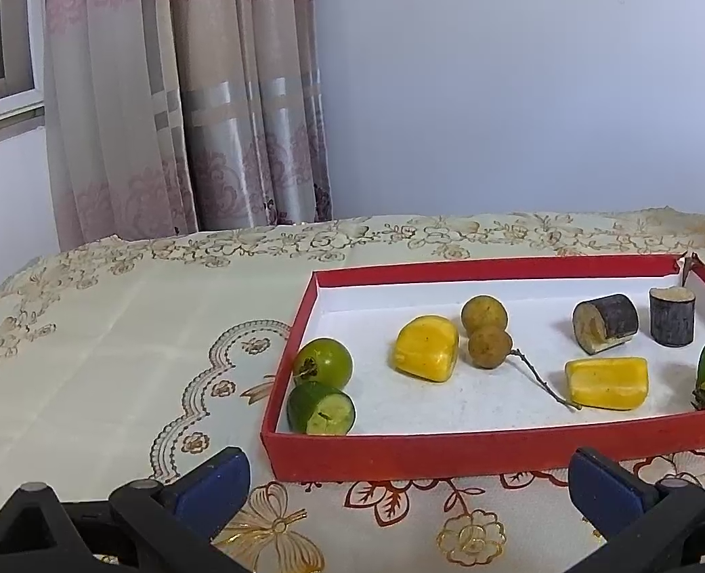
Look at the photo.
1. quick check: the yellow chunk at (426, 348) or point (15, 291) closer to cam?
the yellow chunk at (426, 348)
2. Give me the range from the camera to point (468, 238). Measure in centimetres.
51.5 centimeters
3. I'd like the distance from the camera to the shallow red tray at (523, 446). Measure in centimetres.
21.8 centimeters
